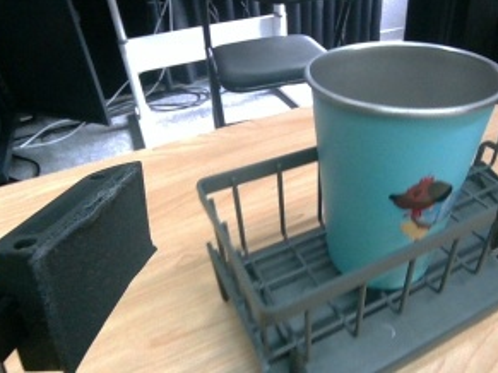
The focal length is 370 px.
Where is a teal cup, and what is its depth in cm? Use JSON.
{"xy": [408, 94], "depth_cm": 20.1}
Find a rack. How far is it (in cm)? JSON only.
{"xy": [324, 325], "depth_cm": 20.1}
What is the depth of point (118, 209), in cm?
7.6
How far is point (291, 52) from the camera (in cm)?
121.7
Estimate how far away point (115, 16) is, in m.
1.49
